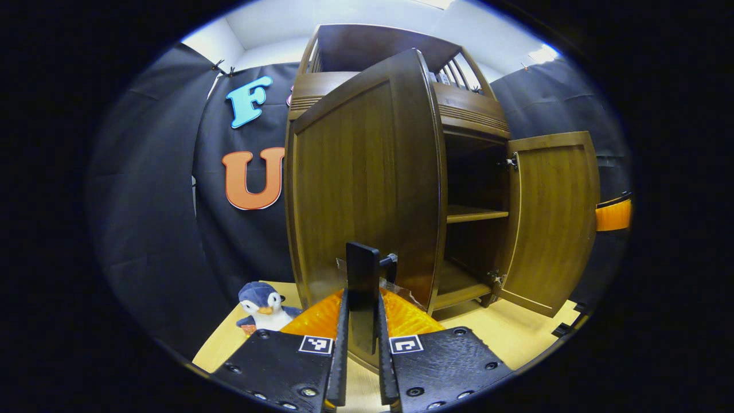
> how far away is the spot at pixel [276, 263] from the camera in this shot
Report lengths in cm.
71.8 cm.
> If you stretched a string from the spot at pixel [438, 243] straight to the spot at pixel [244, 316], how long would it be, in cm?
62.9 cm.
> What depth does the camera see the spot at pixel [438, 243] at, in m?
0.130 m.
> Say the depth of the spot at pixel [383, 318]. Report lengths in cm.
8.8 cm.
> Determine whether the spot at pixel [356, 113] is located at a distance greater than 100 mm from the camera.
Yes.
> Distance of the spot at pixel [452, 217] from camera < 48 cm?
Yes.
